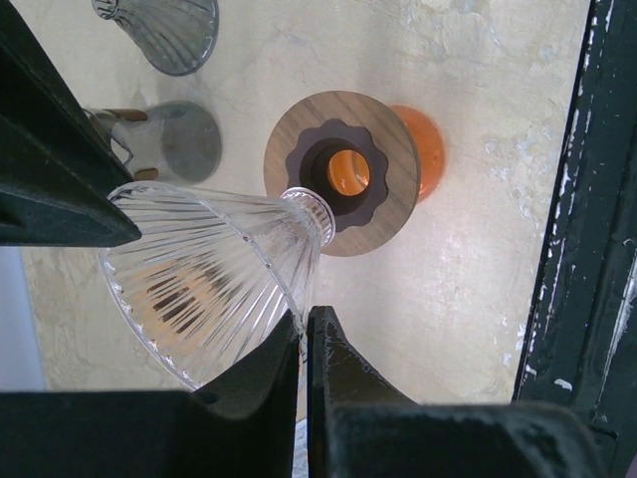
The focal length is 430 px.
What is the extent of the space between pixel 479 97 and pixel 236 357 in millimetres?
283

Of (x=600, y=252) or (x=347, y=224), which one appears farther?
(x=600, y=252)

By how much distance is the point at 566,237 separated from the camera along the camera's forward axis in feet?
1.101

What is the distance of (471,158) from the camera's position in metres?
0.355

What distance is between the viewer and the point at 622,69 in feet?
0.961

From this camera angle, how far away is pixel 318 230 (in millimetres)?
192

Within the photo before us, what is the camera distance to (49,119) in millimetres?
135

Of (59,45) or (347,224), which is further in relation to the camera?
(59,45)

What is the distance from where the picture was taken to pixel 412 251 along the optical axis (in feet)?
1.304

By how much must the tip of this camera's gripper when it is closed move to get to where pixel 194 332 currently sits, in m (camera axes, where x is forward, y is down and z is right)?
(0.034, 0.013, -0.050)

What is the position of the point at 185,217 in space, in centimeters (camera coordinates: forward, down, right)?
(16.9, -0.8, -5.2)

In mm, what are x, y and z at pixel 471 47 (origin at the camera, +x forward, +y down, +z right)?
(334, -152, 122)

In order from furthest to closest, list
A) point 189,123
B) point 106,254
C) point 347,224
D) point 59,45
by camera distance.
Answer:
point 59,45 > point 189,123 > point 347,224 > point 106,254

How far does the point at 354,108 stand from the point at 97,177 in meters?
0.141

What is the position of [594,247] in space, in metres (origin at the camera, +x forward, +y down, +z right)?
(0.328, 0.007, 0.219)

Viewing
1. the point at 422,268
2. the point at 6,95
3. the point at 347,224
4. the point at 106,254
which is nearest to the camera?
the point at 6,95

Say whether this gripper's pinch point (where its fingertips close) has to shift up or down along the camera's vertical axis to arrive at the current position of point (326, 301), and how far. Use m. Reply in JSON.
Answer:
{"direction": "down", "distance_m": 0.039}

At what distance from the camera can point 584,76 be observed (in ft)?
1.001

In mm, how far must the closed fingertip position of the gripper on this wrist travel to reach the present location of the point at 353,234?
120

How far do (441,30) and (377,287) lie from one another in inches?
9.21

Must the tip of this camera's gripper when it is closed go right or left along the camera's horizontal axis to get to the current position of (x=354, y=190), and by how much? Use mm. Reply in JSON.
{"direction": "right", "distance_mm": 26}

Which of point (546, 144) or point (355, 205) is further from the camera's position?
point (546, 144)

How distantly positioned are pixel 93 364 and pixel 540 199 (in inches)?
25.67

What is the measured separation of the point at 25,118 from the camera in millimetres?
132

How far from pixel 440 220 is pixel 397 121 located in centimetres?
16.6

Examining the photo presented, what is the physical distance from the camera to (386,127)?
9.35 inches

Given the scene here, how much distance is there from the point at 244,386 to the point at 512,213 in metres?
0.326
